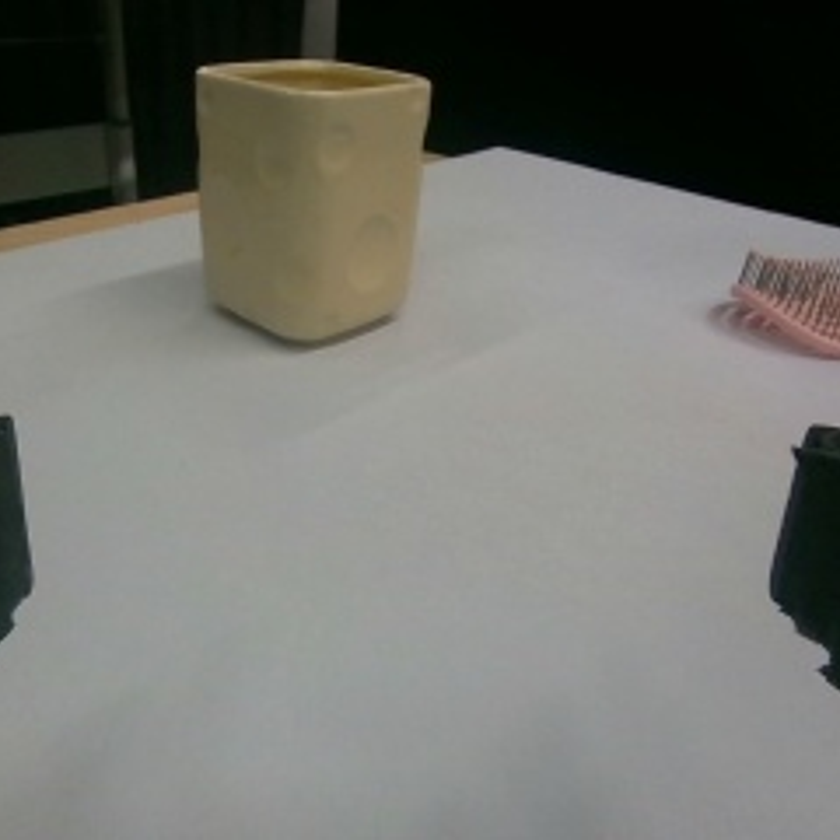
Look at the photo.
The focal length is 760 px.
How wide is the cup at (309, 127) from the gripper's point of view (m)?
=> The cup at (309, 127): about 0.098 metres.
